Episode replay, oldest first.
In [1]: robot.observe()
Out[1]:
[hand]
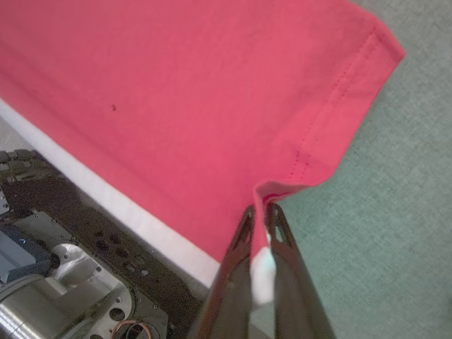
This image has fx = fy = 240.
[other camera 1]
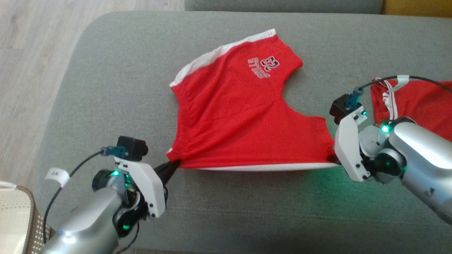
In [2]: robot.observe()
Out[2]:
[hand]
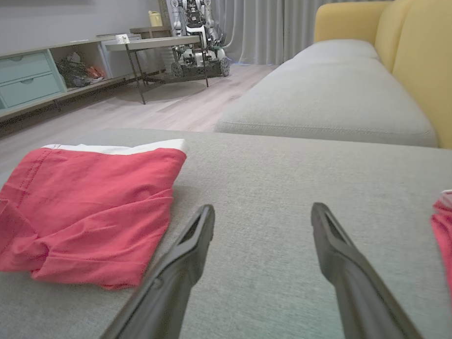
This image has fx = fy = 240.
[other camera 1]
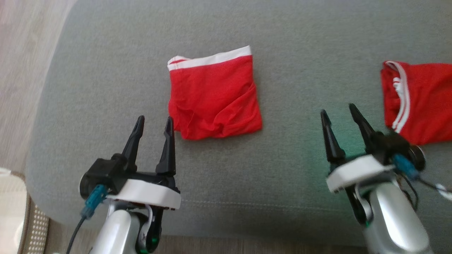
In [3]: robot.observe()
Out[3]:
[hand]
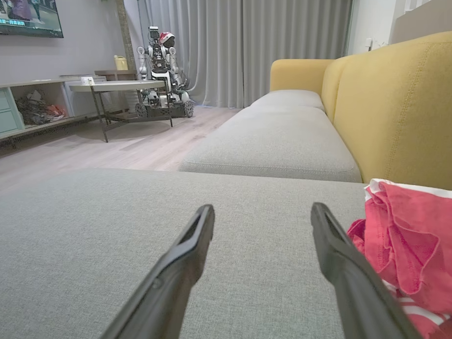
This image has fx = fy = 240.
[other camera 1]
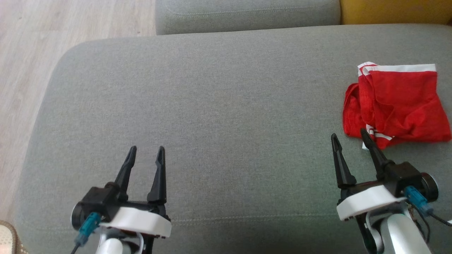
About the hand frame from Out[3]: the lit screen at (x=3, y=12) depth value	2.208 m
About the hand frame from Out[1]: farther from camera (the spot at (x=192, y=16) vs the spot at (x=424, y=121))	the spot at (x=192, y=16)
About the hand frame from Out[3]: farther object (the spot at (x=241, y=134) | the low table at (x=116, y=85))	the low table at (x=116, y=85)
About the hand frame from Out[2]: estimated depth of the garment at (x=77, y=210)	0.240 m
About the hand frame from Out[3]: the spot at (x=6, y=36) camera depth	2.270 m
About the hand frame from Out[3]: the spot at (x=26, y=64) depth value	2.431 m
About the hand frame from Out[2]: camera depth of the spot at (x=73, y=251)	0.206 m
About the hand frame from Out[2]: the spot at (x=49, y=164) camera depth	0.275 m
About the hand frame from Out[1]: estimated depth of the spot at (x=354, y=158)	0.150 m
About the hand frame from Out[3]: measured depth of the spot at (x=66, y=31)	2.790 m
